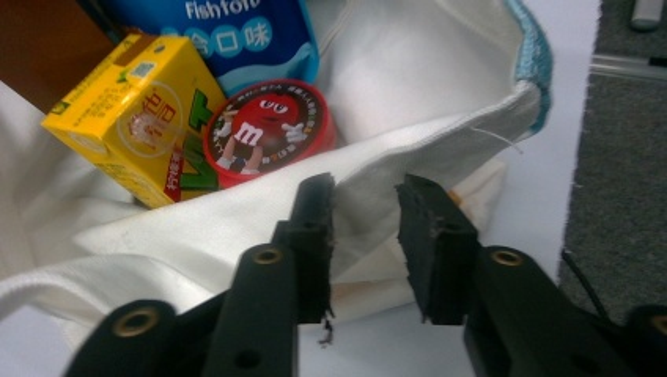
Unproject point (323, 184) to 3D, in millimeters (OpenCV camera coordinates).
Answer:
(-3, -1, 97)

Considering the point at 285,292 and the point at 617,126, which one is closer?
the point at 285,292

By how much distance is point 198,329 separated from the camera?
0.063 meters

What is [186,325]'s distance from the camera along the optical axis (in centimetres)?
6.1

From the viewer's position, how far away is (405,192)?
98 millimetres

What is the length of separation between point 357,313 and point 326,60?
14.0cm

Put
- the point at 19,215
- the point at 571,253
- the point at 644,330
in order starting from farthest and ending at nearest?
the point at 571,253
the point at 19,215
the point at 644,330

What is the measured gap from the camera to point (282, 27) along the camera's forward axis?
0.171 meters

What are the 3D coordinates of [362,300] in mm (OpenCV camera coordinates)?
(15, 58, 177)

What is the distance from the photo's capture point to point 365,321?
18.2 centimetres

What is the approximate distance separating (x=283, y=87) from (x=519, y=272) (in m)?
0.146

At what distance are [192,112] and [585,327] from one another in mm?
173

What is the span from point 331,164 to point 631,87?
1234mm

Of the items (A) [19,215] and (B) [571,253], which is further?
(B) [571,253]

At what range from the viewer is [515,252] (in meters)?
0.071

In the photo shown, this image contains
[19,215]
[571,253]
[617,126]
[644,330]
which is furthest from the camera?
[617,126]

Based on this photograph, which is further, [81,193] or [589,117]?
[589,117]

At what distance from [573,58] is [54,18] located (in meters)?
0.317

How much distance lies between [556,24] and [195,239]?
30.8 cm

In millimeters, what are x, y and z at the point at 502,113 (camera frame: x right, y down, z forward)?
(49, -21, 98)

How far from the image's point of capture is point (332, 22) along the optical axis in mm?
187

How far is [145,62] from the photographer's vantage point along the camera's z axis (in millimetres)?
156

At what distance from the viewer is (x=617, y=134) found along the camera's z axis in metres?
0.901
